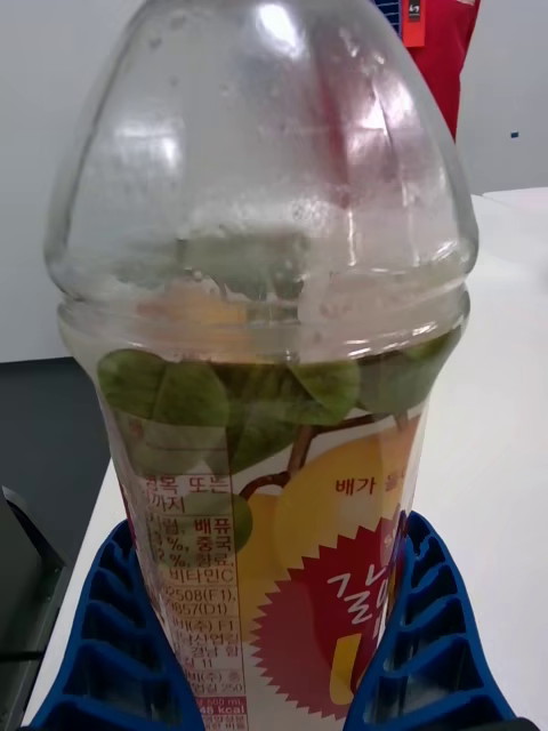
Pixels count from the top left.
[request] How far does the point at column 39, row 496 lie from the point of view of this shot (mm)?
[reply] 1355 mm
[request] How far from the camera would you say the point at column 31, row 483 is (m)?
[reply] 1.393 m
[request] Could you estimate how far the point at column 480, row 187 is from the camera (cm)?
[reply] 170.3 cm
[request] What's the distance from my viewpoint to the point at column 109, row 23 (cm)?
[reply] 122.6 cm
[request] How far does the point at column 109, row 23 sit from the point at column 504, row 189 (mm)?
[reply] 1455 mm
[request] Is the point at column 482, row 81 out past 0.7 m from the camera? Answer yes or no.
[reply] yes
